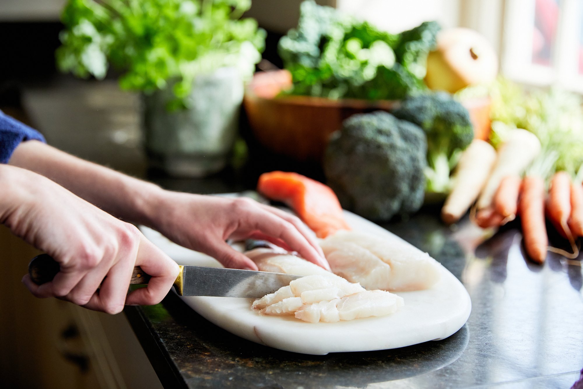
[request] What's the 3D distance the sliced fish piece @ (387, 253) to the raw fish fillet @ (327, 300) in inches? Answer in a sentence.
[reply] Taking depth into account, the sliced fish piece @ (387, 253) and the raw fish fillet @ (327, 300) are 4.1 inches apart.
[request] What is the Euclidean distance between the broccoli floret @ (377, 165) and the wooden bowl @ (314, 115) in inches? Answer in a sentence.
[reply] The estimated distance from the wooden bowl @ (314, 115) to the broccoli floret @ (377, 165) is 6.0 inches.
[request] Is the raw fish fillet @ (327, 300) nearer to the camera than the broccoli floret @ (377, 165), or the other way round? Answer in a sentence.
[reply] Of the broccoli floret @ (377, 165) and the raw fish fillet @ (327, 300), nearest the camera position is the raw fish fillet.
[request] What distance separates the spot at (390, 141) from the knife @ (189, 280) in inches? Answer in a sentence.
[reply] The actual distance between the spot at (390, 141) and the knife @ (189, 280) is close to 15.7 inches.
[request] What is the depth value of the sliced fish piece @ (387, 253) in inches? Answer in a sentence.
[reply] Looking through the camera, the sliced fish piece @ (387, 253) is about 31.6 inches away.
[request] What distance separates the wooden bowl @ (314, 115) from the camera in inches? Answer in a sentence.
[reply] The wooden bowl @ (314, 115) appears at a camera distance of 45.1 inches.
